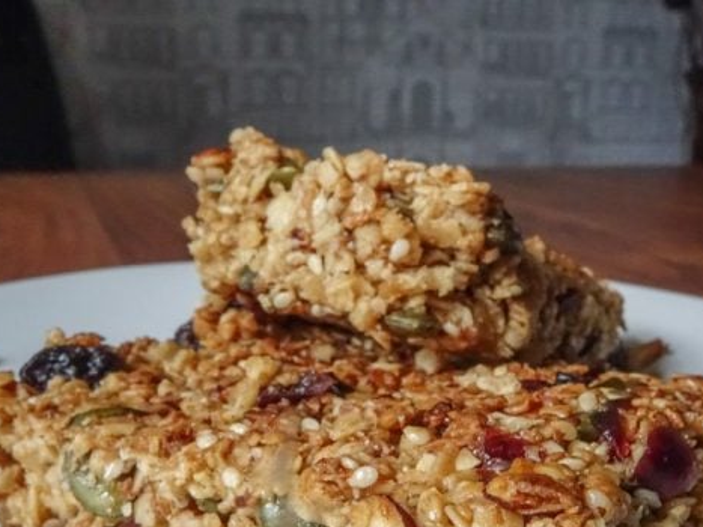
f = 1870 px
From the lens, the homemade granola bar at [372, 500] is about 7.9 in away.
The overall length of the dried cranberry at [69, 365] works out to 0.6 in.
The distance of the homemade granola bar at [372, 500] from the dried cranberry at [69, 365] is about 2.8 in.
